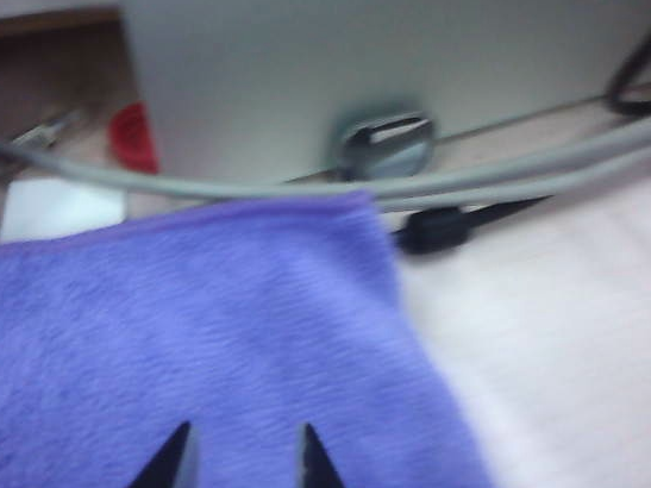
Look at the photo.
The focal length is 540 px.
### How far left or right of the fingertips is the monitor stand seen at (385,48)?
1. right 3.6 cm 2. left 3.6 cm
1

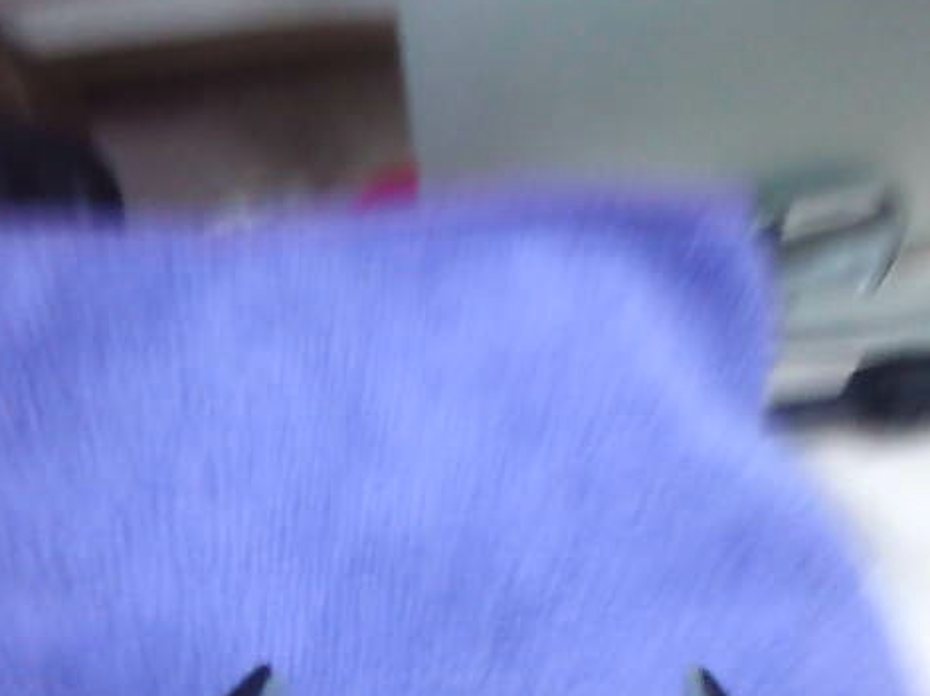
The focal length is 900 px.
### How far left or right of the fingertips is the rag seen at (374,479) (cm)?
Left 1.9 cm.

